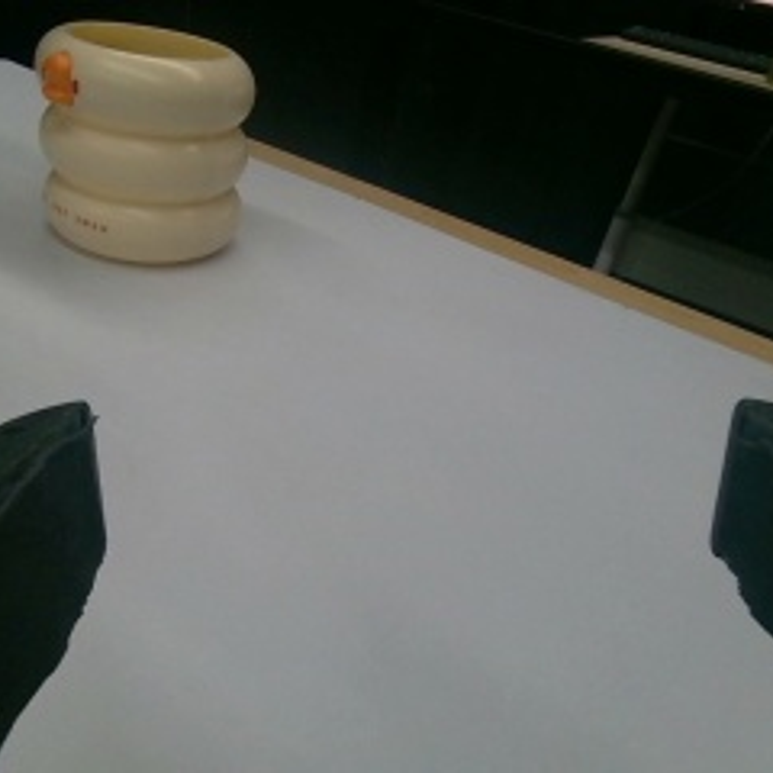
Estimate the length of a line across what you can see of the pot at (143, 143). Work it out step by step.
Physical size ~ 9.6 cm
Edges: (40, 143), (243, 143)
Size in pixels = 243 - 40 = 203 px
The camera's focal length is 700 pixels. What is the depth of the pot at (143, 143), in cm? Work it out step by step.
Depth = focal length * physical size / size in pixels = 700 * 9.6 / 203 = 33.1 cm
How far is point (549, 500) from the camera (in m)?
0.260
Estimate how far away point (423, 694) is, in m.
0.183
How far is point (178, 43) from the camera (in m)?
0.374
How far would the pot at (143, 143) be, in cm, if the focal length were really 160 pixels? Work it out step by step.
Depth = focal length * physical size / size in pixels = 160 * 9.6 / 203 = 7.6 cm
